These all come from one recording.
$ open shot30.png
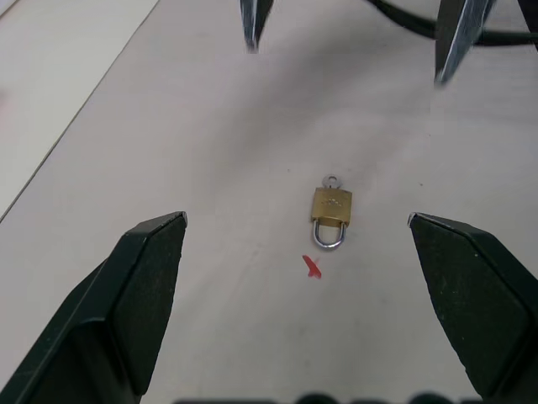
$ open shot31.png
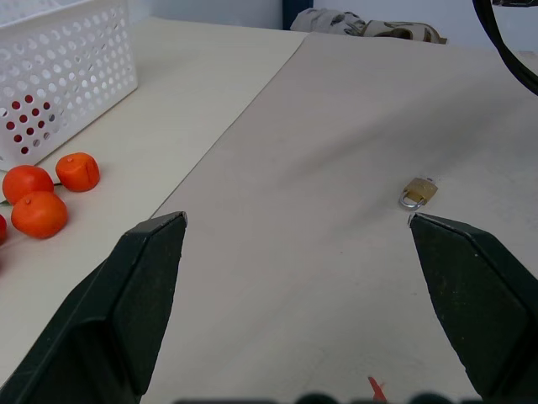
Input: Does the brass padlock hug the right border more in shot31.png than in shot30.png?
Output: Yes
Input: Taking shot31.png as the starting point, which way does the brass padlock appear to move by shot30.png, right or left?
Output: Left
